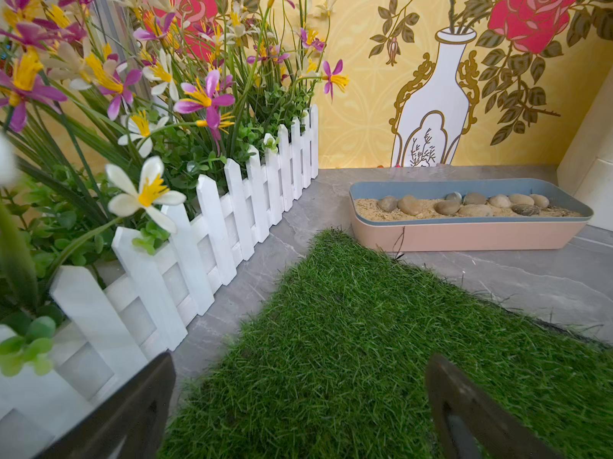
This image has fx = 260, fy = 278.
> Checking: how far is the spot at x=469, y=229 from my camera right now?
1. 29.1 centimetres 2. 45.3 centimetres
1
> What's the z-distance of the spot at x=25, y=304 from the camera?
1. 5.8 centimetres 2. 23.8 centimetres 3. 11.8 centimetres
3
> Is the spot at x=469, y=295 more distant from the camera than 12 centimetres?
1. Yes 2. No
1
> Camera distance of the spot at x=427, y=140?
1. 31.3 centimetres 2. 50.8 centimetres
2
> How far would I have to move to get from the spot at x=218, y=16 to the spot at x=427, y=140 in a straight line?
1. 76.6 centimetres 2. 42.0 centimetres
2
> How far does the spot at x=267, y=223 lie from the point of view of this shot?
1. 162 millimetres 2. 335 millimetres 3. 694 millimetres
2
